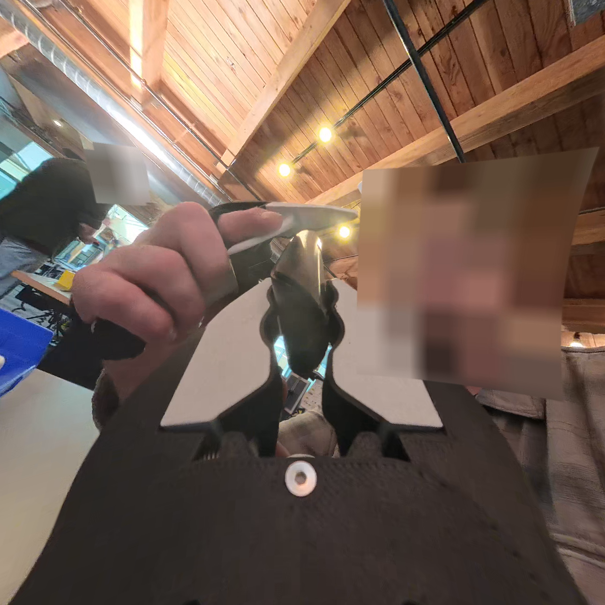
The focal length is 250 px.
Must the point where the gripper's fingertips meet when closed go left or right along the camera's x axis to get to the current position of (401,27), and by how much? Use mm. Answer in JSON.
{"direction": "right", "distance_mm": 541}

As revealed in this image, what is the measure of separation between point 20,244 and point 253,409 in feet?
6.905

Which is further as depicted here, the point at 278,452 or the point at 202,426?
the point at 278,452

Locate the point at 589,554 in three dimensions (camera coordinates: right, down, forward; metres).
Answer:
(0.178, 0.157, 0.157)

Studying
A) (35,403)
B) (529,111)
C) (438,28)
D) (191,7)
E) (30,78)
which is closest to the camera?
(35,403)

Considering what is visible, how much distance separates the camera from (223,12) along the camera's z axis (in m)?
2.309

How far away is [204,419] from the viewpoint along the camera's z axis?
0.063 metres

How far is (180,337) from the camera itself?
16.4cm

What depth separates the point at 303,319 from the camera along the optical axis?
11.1cm

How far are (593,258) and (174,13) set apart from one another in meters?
4.859

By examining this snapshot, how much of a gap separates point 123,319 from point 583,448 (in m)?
0.334

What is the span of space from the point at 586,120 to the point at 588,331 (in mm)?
2338

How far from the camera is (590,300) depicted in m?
2.893

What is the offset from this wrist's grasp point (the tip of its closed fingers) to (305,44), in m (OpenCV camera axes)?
(0.024, -1.882, 1.722)

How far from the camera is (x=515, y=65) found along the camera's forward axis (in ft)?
5.573

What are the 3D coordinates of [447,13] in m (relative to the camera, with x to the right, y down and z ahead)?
(0.949, -1.889, 1.660)

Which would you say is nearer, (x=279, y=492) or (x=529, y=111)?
(x=279, y=492)

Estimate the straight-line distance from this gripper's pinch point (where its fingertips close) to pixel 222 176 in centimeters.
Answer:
458.8

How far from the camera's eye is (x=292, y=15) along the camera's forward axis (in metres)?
2.074

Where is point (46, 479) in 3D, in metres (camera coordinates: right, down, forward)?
(-0.291, 0.201, 0.288)

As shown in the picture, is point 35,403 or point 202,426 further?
point 35,403

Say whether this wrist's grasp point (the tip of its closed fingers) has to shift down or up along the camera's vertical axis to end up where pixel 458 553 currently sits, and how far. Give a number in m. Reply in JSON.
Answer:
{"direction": "down", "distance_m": 0.050}

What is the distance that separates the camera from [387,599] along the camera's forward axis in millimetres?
36

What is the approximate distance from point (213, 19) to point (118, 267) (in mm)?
3573

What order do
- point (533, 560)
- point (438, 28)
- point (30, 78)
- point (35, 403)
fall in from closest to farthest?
point (533, 560) < point (35, 403) < point (438, 28) < point (30, 78)

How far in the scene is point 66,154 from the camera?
4.439 m

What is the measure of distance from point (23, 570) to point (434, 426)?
0.341m
